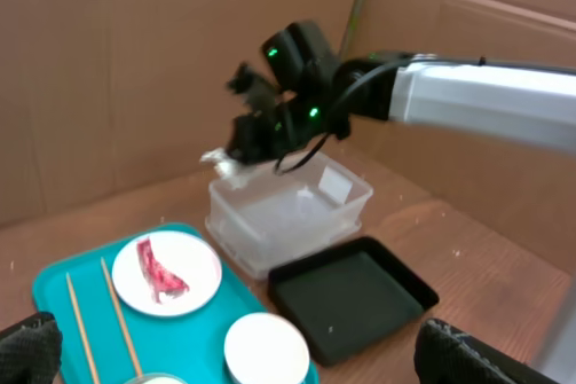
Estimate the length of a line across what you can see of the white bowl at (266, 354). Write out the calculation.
Real span ≈ 11.9 cm
Opposite edges: (228, 372), (302, 338)
Span in the image = √((302 - 228)² + (372 - 338)²) = 81 px
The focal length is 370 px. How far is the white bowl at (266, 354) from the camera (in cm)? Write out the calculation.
Distance from the camera = focal length × real span / span in the image = 370 × 11.9 / 81 = 54.4 cm
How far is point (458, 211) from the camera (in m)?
0.952
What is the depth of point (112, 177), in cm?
79.2
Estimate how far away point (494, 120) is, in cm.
32.4
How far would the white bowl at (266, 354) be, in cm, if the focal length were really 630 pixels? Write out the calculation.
Distance from the camera = focal length × real span / span in the image = 630 × 11.9 / 81 = 92.6 cm
